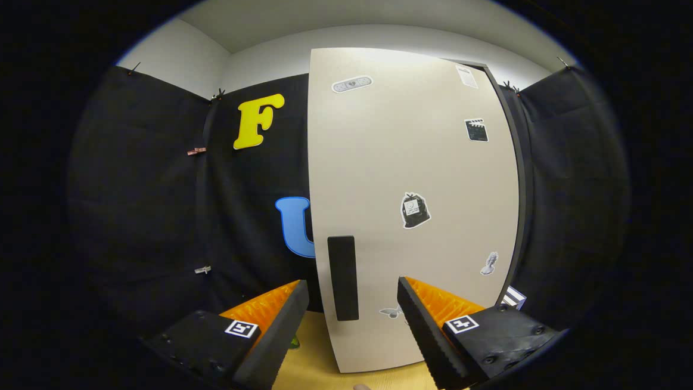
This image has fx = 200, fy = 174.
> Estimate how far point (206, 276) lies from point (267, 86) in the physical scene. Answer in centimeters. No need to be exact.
around 117 cm
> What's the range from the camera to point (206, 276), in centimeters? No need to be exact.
around 72 cm
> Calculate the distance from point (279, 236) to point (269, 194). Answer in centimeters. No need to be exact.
around 21 cm
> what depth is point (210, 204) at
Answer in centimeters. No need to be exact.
around 79 cm
